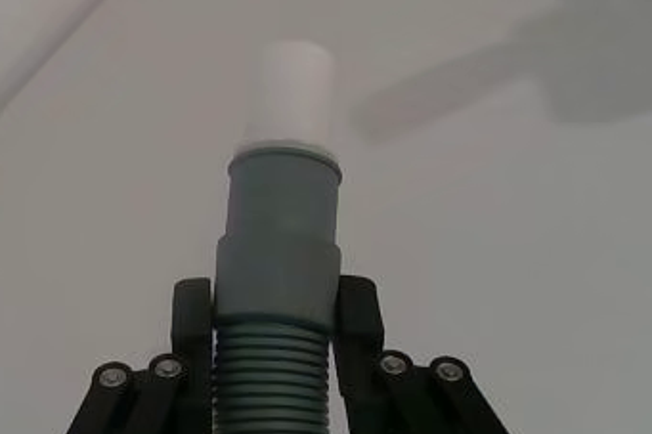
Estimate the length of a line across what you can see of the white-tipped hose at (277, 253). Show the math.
Actual size ≈ 2.7 cm
Edge pixels: (217, 253), (339, 255)
Size in the image = √((339 - 217)² + (255 - 253)²) = 122 px
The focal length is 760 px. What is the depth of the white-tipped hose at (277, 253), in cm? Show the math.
Depth = focal length × actual size / size in the image = 760 × 2.7 / 122 = 16.8 cm
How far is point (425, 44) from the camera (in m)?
0.394
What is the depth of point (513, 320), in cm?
28.8
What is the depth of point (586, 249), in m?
0.299
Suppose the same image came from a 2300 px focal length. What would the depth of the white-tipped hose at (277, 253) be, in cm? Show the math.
Depth = focal length × actual size / size in the image = 2300 × 2.7 / 122 = 50.9 cm
